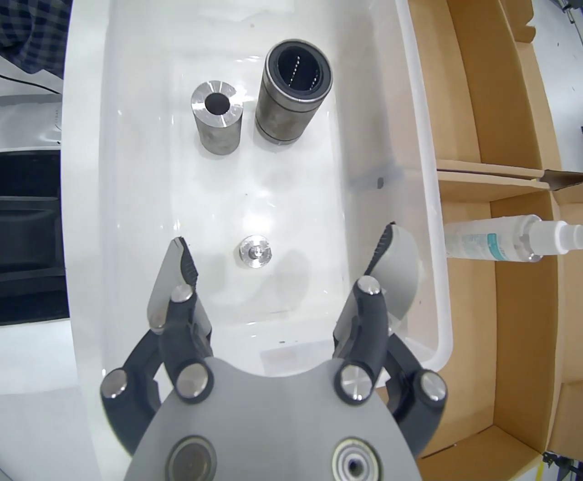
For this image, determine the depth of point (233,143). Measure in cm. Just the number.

19.8

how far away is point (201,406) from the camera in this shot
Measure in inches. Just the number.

2.0

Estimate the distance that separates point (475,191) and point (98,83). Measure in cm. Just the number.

38.4

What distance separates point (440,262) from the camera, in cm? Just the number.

13.6

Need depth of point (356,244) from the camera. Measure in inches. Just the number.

8.7

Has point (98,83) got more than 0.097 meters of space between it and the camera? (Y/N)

Y

